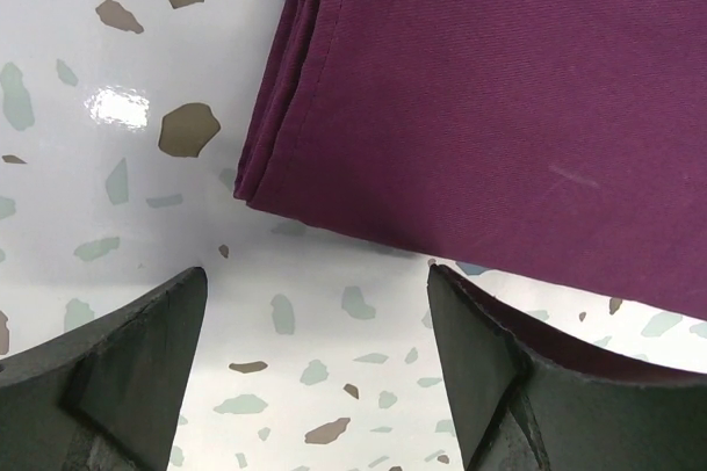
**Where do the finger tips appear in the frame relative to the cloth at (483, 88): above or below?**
Below.

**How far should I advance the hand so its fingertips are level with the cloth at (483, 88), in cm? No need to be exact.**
Roughly 3 cm.

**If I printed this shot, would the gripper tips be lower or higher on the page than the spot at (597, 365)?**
Higher.

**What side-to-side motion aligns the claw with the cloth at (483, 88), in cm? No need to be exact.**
Right 5 cm.

